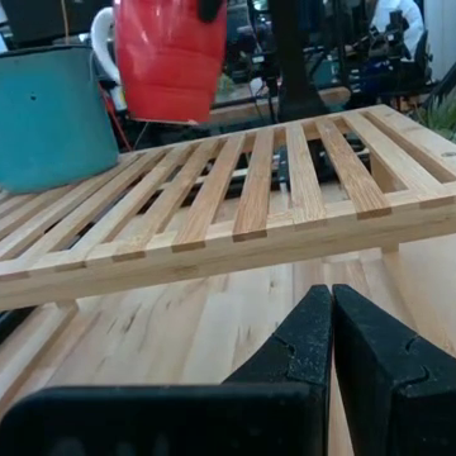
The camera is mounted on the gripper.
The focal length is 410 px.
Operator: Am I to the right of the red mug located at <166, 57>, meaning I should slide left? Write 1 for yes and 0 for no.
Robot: 1
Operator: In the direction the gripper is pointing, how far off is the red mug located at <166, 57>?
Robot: 23.4 cm from the fingertips.
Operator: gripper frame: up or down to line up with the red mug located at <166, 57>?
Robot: It's up.
